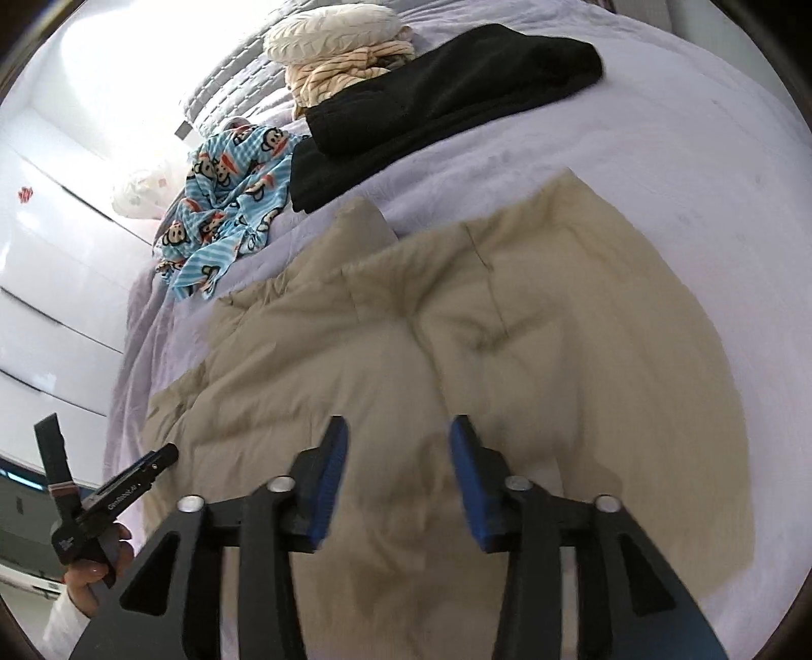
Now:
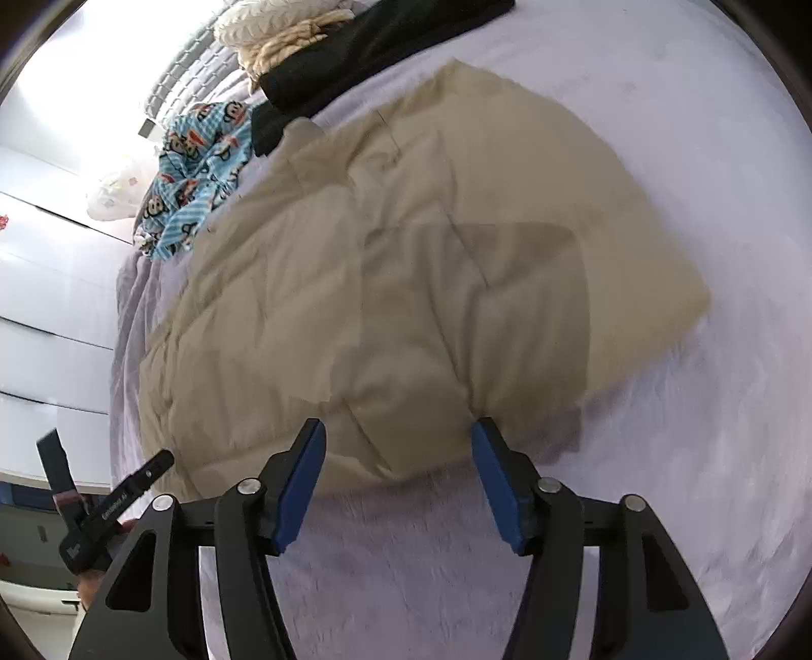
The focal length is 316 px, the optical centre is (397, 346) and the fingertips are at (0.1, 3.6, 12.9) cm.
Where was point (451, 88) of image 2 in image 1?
[568, 222]
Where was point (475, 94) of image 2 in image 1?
[597, 241]
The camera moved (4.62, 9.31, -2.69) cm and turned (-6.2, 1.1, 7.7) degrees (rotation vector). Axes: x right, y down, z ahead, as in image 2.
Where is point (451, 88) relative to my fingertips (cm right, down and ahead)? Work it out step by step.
In image 1: (568, 222)
Lens distortion: too large to triangulate
Estimated depth ≈ 18.1 cm
Right of the camera ≈ 4.2 cm
Down from the camera ≈ -20.1 cm
From the fingertips = (right, down, depth) − fingertips = (4.2, -20.1, 18.1) − (0.1, 3.6, 12.9) = (4.1, -23.7, 5.2) cm
Would the fingertips close on that exact spot? no
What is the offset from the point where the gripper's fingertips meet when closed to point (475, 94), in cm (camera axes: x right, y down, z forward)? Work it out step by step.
In image 1: (597, 241)
Lens distortion: too large to triangulate
Estimated depth ≈ 16.4 cm
Right of the camera ≈ 5.5 cm
Down from the camera ≈ -17.8 cm
From the fingertips = (right, down, depth) − fingertips = (5.5, -17.8, 16.4) − (0.1, 3.6, 12.9) = (5.4, -21.4, 3.5) cm
Would the fingertips close on that exact spot? no
